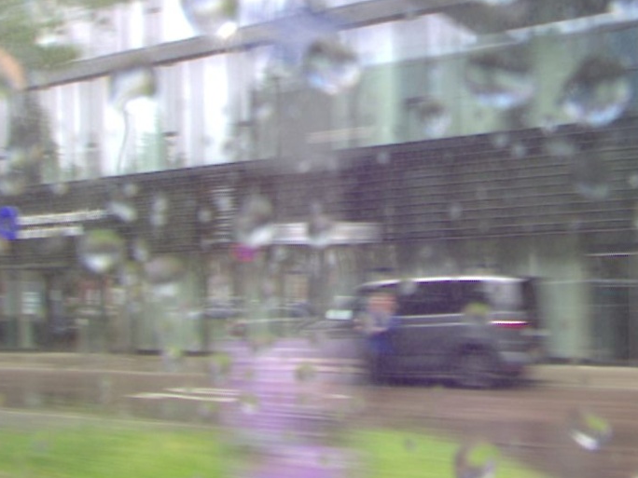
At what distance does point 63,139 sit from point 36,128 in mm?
1200

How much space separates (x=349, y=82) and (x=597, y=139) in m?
14.9

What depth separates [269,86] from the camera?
5357mm

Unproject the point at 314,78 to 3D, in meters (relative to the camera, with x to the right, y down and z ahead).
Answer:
(-0.01, -0.89, 5.44)

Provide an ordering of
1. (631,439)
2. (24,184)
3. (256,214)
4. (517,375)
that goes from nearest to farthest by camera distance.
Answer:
(631,439), (517,375), (256,214), (24,184)

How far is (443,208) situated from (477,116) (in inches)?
87.2

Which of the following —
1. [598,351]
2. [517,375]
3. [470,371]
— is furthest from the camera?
[598,351]

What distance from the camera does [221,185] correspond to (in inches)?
977

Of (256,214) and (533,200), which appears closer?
(533,200)

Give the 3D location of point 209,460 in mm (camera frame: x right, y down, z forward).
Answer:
(-854, 1692, 7274)

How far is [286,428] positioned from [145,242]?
75.0 ft

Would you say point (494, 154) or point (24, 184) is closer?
point (494, 154)

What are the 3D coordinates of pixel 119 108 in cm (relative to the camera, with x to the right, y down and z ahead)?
(-580, -368, 2816)

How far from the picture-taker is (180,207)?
25.9 metres

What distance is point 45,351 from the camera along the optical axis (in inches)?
1130

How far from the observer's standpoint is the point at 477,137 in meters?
20.9

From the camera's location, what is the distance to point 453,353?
15.5 meters

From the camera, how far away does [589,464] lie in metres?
8.61

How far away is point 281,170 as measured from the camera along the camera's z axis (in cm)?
537

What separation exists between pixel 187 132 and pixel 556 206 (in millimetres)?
11226

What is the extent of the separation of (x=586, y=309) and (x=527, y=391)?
17.3ft

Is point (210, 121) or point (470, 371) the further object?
point (210, 121)

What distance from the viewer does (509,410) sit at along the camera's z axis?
42.2 ft
